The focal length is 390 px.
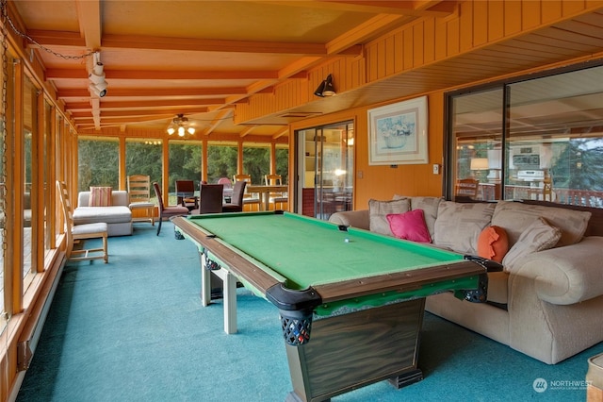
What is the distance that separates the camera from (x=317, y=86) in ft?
16.4

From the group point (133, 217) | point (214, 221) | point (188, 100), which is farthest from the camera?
point (133, 217)

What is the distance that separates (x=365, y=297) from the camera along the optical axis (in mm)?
1605

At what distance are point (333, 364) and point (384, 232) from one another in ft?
8.08

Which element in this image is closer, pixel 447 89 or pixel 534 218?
pixel 534 218

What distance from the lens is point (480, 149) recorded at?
4117 mm

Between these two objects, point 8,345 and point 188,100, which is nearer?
point 8,345

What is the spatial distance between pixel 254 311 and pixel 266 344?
653 mm

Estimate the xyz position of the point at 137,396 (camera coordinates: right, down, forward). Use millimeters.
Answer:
(-882, 1049, 2072)

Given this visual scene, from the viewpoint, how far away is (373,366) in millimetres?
2098

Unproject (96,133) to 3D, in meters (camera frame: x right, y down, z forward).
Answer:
(-4.81, -1.58, 9.08)

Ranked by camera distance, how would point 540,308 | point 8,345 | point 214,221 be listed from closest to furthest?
point 8,345 < point 540,308 < point 214,221

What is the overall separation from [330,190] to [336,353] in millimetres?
5021

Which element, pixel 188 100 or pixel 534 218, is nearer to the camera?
pixel 534 218

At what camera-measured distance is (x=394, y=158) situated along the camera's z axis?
5.15 metres

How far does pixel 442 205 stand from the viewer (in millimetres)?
4043

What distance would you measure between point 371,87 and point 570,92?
71.7 inches

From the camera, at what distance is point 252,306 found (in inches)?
137

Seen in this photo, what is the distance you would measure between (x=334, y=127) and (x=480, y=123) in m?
2.81

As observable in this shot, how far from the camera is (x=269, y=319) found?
3158 mm

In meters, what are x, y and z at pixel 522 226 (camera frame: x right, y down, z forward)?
(1.78, 0.20, 3.11)

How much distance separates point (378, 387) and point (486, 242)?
5.05 ft

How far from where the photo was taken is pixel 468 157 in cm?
425
